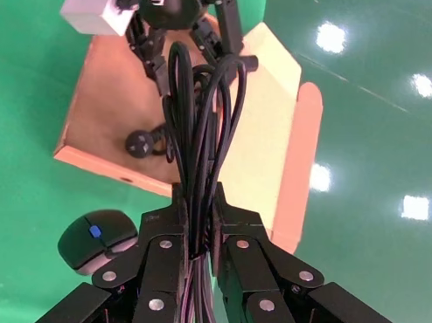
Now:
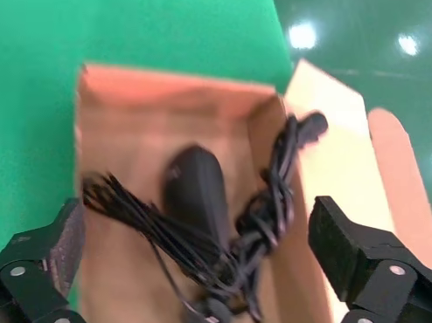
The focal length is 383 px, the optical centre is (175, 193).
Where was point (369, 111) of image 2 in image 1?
[303, 82]
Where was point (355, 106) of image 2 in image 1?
[293, 72]
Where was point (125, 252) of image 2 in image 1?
[106, 92]
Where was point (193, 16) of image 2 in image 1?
out of view
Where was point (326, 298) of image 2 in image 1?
hidden
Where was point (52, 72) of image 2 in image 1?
out of view
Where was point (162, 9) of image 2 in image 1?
out of view
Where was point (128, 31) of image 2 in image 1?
out of view
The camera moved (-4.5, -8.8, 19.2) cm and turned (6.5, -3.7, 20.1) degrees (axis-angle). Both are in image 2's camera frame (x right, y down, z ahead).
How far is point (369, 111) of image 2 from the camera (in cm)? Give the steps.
Match in image 1: (303, 82)
Lens distortion: small
Without the rotation = (303, 82) rotated by (-6.5, 3.7, -20.1) degrees = (288, 85)
Parallax in x = 288 − 369 = -81 px
Pixels from centre = 288 − 175 = 113 px
Depth = (focal length × move right − pixels from centre × move ahead) / parallax = (383 × (-4.5) − 113 × 19.2) / (-81) = (-1723.5 − 2169.6) / (-81) = -3893.1 / (-81) = 48.1 cm
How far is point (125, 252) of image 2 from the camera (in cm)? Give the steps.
Match in image 1: (106, 92)
Lens distortion: small
Without the rotation = (106, 92) rotated by (-6.5, 3.7, -20.1) degrees = (110, 162)
Parallax in y = 162 − 252 = -90 px
Pixels from centre = 162 − 193 = -31 px
Depth = (focal length × move down − pixels from centre × move ahead) / parallax = (383 × (-8.8) − (-31) × 19.2) / (-90) = (-3370.4 − (-595.2)) / (-90) = -2775.2 / (-90) = 30.8 cm
